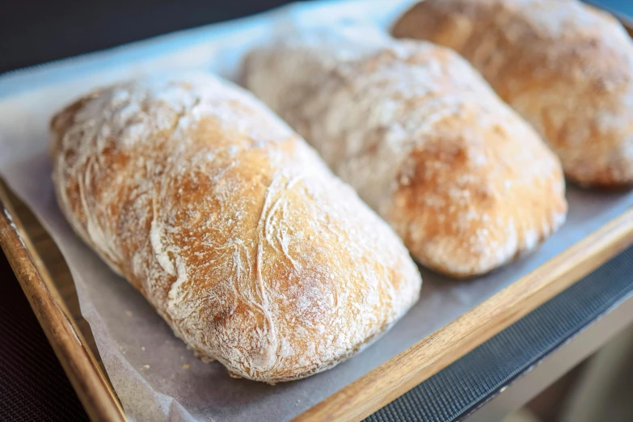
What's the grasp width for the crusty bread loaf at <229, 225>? 11.6 centimetres
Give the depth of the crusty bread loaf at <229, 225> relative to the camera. 42.9 centimetres
